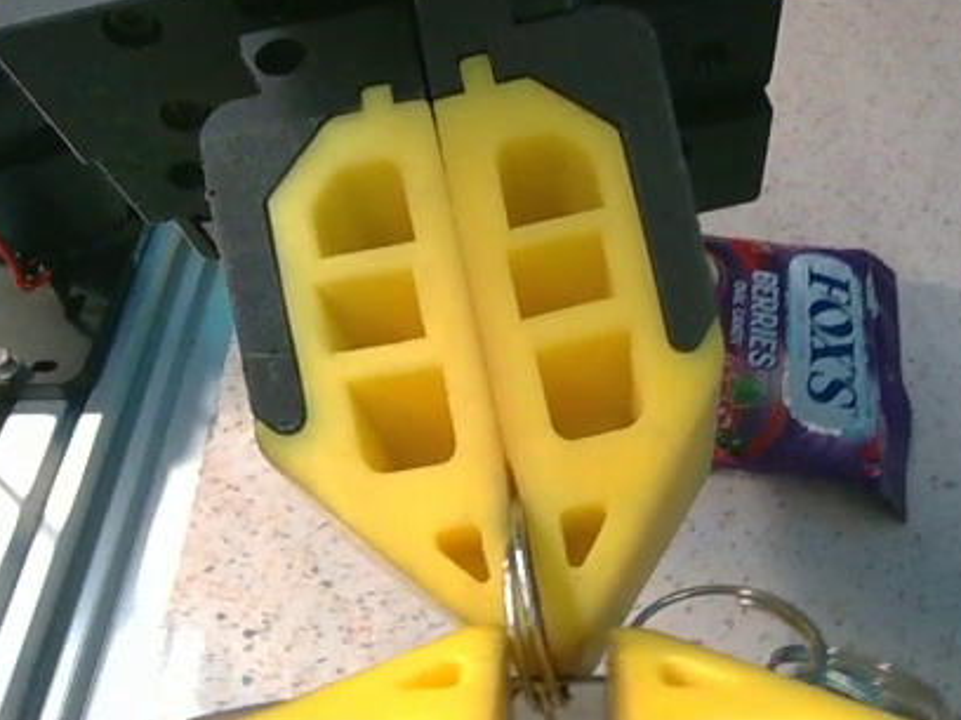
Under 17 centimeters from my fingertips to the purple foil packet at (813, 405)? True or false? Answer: False
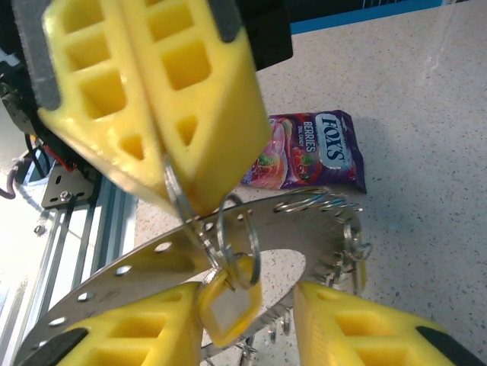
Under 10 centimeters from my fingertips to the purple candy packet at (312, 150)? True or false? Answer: False
